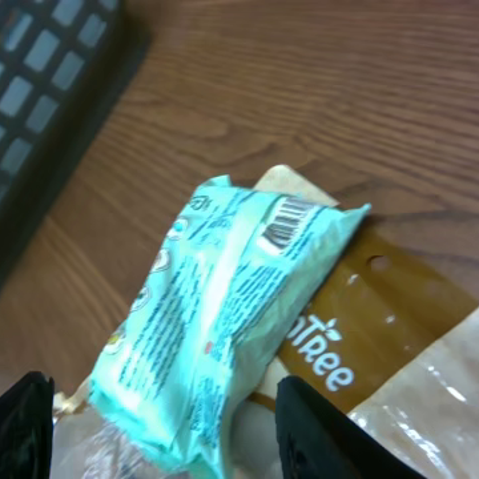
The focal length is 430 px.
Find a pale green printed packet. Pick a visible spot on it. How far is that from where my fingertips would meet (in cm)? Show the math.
Where the fingertips would meet: pixel (174, 396), depth ≈ 9.5 cm
Pale green printed packet: pixel (254, 244), depth ≈ 16.9 cm
Ahead = object depth − fingertip depth = 16.9 − 9.5 = 7.4 cm
Right of the fingertips ≈ 3.1 cm
Down from the fingertips ≈ -3.2 cm
Straight-line distance = √(ahead² + right² + down²) = √(7.4² + 3.1² + (-3.2)²) = 8.6 cm
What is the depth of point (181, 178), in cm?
27.1
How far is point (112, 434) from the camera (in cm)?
18.6
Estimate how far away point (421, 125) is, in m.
0.183
